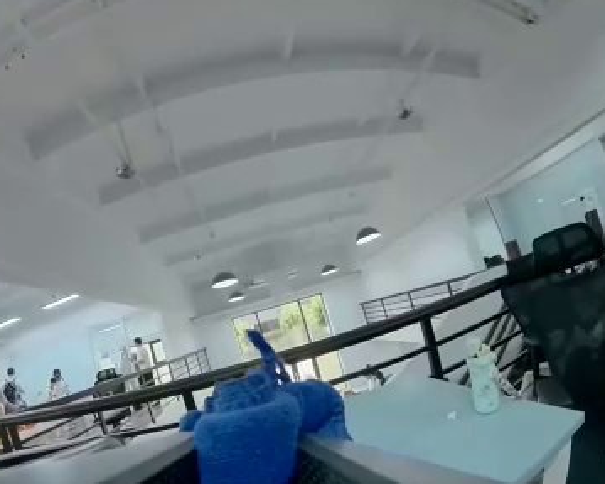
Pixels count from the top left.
1. Under 4 m from the camera, the spot at pixel 58,274?
Yep.
2. Tell me which of the spot at pixel 388,408 and the spot at pixel 349,302 is more distant from the lens.
The spot at pixel 349,302.
3. The spot at pixel 430,209 and the spot at pixel 380,354: distance? Roughly is fine.
4.0 m.
4. What's the z-distance of the spot at pixel 154,147 from the camera? Roughly is fine.
3.0 m.
